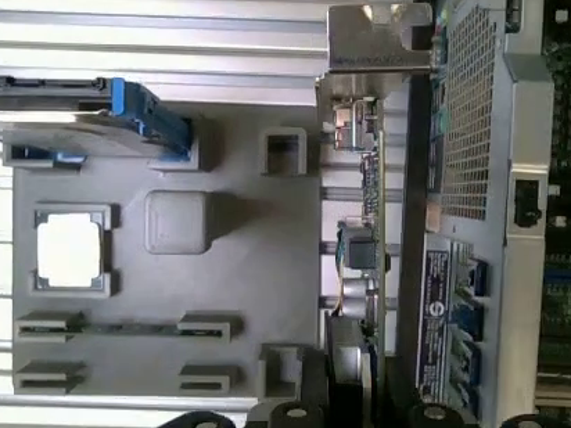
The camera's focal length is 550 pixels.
the spot at pixel (136, 93) vs the spot at pixel (175, 324) farther: the spot at pixel (175, 324)
depth of the dark sticker at (437, 308): 374 millimetres
farthest of the spot at pixel (142, 380) and the spot at pixel (462, 87): the spot at pixel (142, 380)
distance from the dark sticker at (437, 308) to the spot at pixel (302, 100): 175 millimetres
lens-to-spot at pixel (302, 100) distance: 392 millimetres
the spot at pixel (567, 36) depth: 359 millimetres
